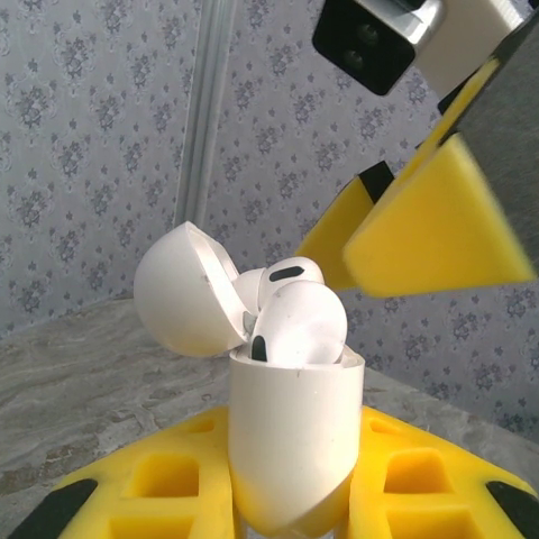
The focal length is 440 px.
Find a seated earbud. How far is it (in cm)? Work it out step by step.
Location: (301, 326)
Opposite edges: (255, 323), (346, 323)
Size in the image = 346 - 255 = 91 px
Physical size ~ 1.6 cm
Distance from the camera = focal length * physical size / size in the image = 440 * 1.6 / 91 = 7.7 cm
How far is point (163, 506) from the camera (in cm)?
6.2
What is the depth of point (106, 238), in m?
0.71
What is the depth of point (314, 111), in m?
0.67
